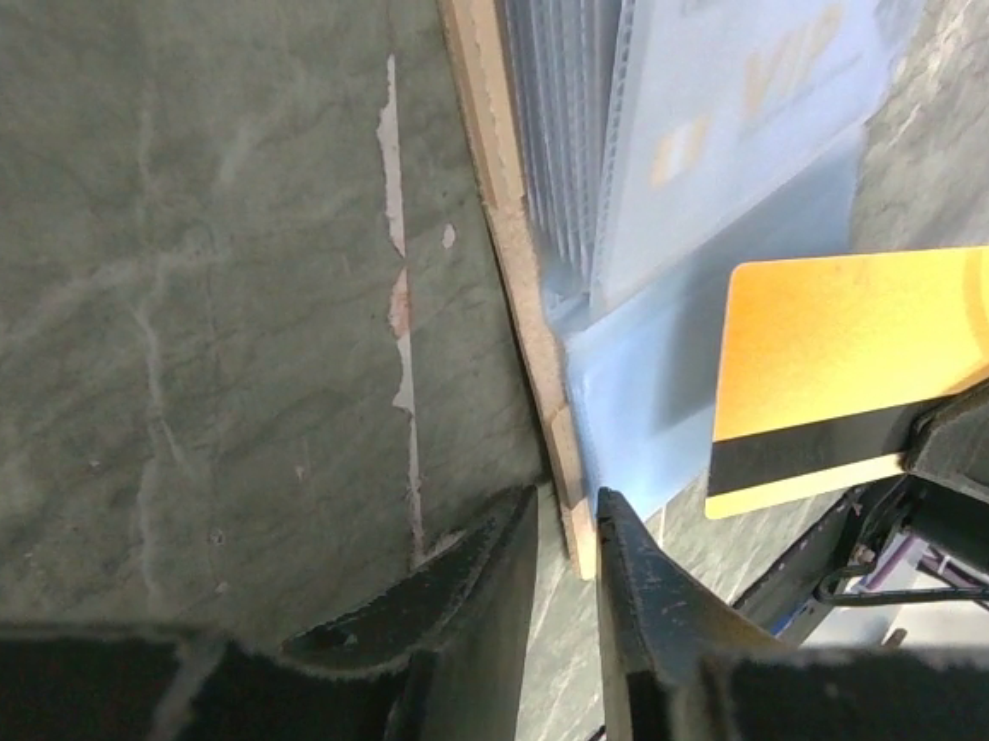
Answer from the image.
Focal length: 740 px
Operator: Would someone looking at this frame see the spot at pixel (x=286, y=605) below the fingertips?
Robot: Yes.
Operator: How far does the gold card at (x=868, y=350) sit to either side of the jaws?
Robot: Measured left/right from the fingertips, the gold card at (x=868, y=350) sits 6.4 cm to the right.
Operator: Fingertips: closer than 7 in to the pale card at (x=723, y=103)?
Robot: Yes
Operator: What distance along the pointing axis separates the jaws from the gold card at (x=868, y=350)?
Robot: The axial distance from the jaws to the gold card at (x=868, y=350) is 2.7 cm.
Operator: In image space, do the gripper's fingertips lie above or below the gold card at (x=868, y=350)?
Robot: The gripper's fingertips appear below the gold card at (x=868, y=350) in the photo.
